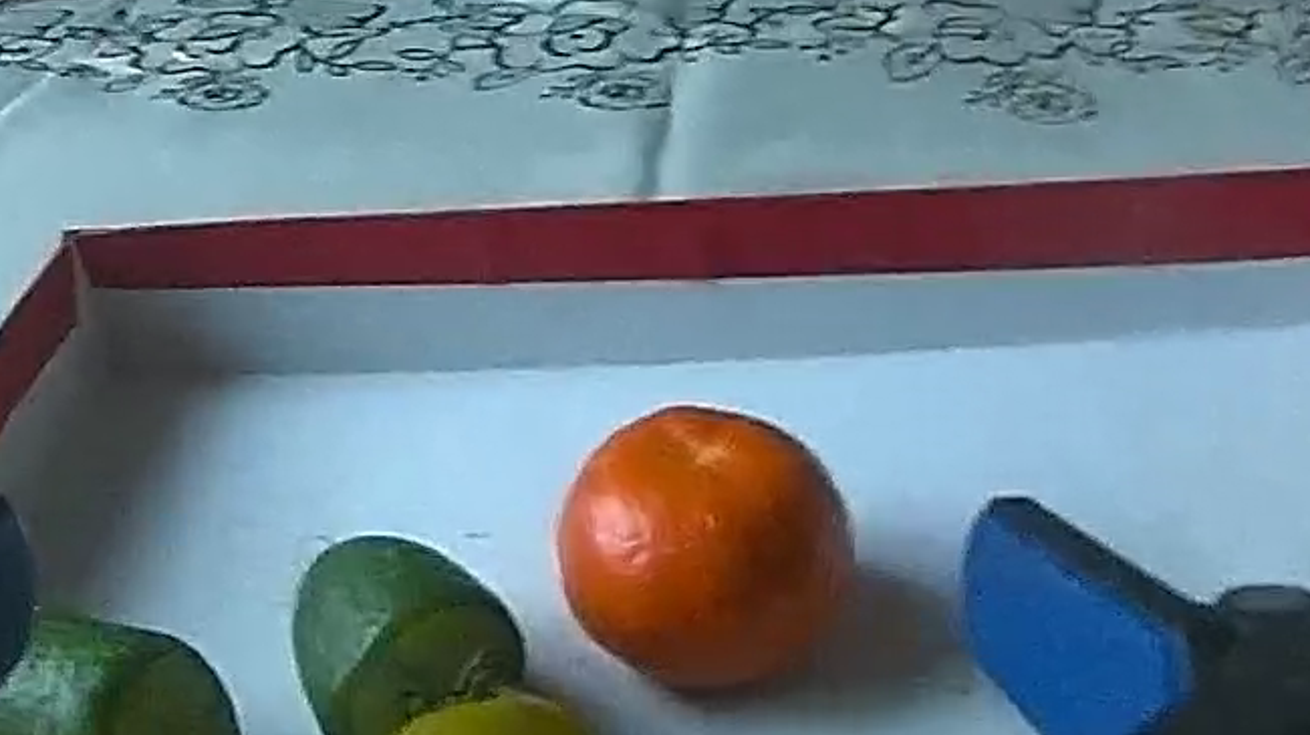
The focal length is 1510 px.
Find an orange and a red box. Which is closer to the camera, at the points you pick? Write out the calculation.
Orange: at (706, 548), depth ≈ 20.9 cm
Red box: at (746, 216), depth ≈ 29.5 cm
Compare the depths: 20.9 < 29.5
Closer: orange
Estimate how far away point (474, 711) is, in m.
0.18
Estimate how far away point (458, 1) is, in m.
0.51
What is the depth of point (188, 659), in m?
0.20
